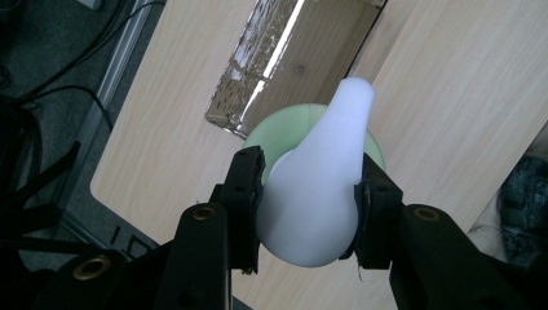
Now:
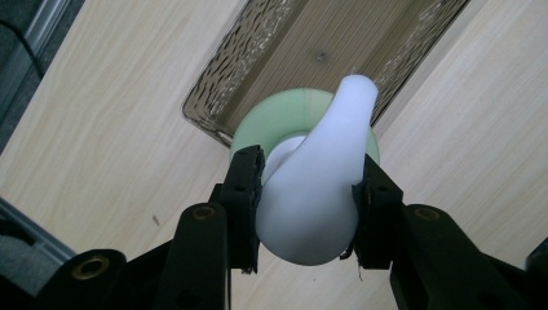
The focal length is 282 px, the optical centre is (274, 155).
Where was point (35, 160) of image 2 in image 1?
[116, 171]
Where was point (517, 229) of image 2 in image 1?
[478, 177]
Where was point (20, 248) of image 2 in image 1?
hidden
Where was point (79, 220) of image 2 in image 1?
[147, 210]
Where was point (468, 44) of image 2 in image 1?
[406, 40]
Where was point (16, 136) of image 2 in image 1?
[104, 155]
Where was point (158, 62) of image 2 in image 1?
[190, 91]
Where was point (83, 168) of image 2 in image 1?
[147, 172]
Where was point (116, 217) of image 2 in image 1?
[172, 205]
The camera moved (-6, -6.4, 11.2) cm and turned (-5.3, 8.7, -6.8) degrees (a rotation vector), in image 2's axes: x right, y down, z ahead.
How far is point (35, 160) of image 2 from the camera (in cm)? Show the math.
Match in image 1: (116, 171)
Lens distortion: small
Without the rotation = (116, 171) rotated by (5.3, -8.7, 6.8) degrees = (54, 122)
Disparity in y = 122 - 160 = -38 px
Pixels from centre = 122 - 155 = -33 px
Depth = (focal length * move down - pixels from centre * move ahead) / disparity = (282 * (-6.4) - (-33) * 11.2) / (-38) = (-1804.8 - (-369.6)) / (-38) = -1435.2 / (-38) = 37.8 cm
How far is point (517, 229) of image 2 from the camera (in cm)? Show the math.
Match in image 1: (478, 177)
Lens distortion: small
Without the rotation = (478, 177) rotated by (5.3, -8.7, 6.8) degrees = (416, 169)
Disparity in x = 416 - 517 = -101 px
Pixels from centre = 416 - 274 = 142 px
Depth = (focal length * move right - pixels from centre * move ahead) / disparity = (282 * (-6) - 142 * 11.2) / (-101) = (-1692 - 1590.4) / (-101) = -3282.4 / (-101) = 32.5 cm
